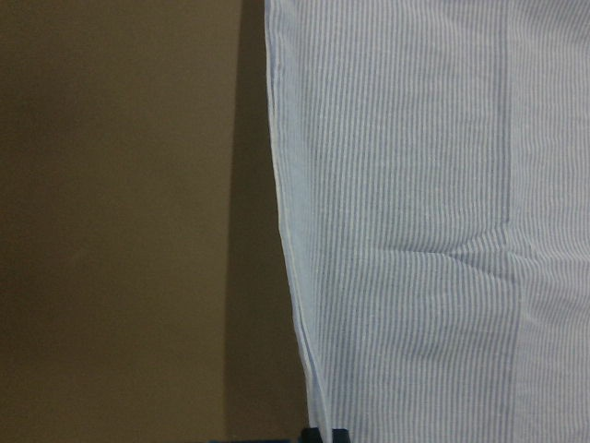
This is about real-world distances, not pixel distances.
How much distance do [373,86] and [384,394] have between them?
5.65 inches

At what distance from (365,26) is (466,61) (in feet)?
0.183

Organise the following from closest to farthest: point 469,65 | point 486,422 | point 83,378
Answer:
1. point 83,378
2. point 486,422
3. point 469,65

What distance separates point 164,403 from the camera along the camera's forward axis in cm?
17.3

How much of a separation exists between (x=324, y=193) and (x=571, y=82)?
15.4 cm

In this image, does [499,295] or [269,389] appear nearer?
[269,389]

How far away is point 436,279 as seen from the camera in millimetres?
201

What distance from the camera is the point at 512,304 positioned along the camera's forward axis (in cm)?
20.5

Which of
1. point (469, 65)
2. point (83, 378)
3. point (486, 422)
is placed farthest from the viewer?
point (469, 65)

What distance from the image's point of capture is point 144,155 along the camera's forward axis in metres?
0.183

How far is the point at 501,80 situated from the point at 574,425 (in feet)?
0.576

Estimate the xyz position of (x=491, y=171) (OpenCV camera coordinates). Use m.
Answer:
(0.099, -0.027, 0.215)

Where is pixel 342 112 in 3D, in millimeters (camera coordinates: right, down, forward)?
(22, -53, 202)

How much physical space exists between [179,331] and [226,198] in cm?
5.9

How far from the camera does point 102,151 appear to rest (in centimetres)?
17.9

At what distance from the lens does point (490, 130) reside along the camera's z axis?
0.716ft

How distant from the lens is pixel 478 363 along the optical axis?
0.202 metres

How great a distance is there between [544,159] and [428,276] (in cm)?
9.1

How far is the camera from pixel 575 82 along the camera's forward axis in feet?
0.759

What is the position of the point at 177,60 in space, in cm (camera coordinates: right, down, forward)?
(-5.2, -7.3, 19.0)

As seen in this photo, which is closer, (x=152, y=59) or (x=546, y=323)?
(x=152, y=59)

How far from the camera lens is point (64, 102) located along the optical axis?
7.03 inches

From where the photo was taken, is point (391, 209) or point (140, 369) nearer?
point (140, 369)
